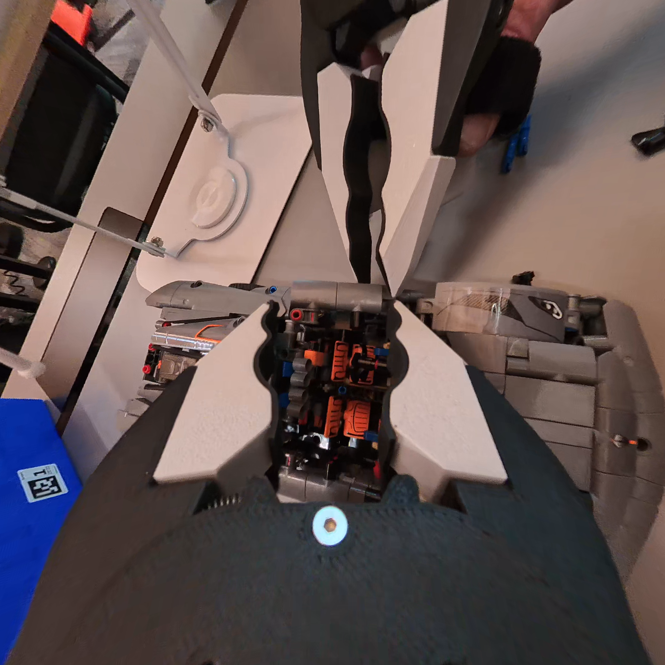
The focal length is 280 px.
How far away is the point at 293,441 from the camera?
0.154 metres

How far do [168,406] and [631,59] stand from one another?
0.959ft

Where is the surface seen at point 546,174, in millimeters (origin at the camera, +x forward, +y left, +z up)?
(169, -130, 96)

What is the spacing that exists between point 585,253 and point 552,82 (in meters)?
0.114

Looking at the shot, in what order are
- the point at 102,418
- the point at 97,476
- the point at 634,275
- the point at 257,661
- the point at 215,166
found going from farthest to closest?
the point at 102,418
the point at 215,166
the point at 634,275
the point at 97,476
the point at 257,661

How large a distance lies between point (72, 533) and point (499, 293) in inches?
6.02

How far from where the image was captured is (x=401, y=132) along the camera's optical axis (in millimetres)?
107

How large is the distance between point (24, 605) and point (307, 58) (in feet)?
1.305

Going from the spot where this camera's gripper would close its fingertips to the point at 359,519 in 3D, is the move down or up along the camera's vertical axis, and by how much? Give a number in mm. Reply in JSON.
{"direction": "down", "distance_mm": 49}

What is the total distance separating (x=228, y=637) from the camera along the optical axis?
0.125 ft

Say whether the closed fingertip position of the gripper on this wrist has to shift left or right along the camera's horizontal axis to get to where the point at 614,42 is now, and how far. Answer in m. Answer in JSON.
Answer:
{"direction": "right", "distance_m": 0.167}

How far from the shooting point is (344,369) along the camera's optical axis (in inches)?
6.00

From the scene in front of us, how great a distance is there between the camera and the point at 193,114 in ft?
1.063

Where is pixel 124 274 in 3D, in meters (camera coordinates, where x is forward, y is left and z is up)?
(0.338, 0.252, 0.070)

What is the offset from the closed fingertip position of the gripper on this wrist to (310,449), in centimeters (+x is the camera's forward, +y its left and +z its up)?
(0.1, 1.2, -8.0)

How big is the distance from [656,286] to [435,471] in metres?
0.172

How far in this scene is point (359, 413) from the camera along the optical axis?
0.154 meters

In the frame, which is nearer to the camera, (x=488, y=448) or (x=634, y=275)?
(x=488, y=448)

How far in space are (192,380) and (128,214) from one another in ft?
1.228

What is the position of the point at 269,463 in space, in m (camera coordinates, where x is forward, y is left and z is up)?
(0.073, 0.017, -0.034)

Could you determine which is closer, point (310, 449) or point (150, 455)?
point (150, 455)

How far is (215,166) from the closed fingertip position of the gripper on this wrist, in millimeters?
236

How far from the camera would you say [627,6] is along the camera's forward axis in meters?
0.165

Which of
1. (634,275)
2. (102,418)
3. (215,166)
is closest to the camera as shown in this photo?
(634,275)

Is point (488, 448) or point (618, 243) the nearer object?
point (488, 448)

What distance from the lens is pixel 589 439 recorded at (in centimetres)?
10.9

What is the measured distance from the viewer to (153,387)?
0.600 feet
